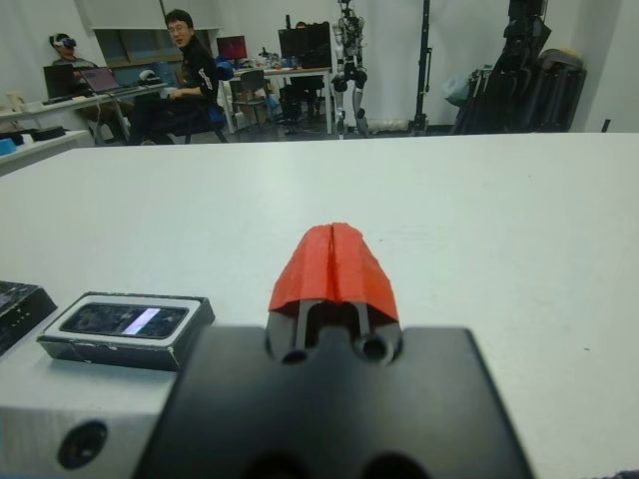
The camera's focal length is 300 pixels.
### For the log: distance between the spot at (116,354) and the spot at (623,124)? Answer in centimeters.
around 324.9 cm

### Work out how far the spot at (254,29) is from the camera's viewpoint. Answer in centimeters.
around 347.7 cm

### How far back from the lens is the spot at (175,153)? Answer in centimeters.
around 63.9 cm

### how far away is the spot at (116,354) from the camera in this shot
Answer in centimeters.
around 19.1 cm

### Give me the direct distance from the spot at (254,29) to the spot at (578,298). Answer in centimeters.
around 438.0 cm

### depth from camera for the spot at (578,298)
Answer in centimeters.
around 21.8 cm

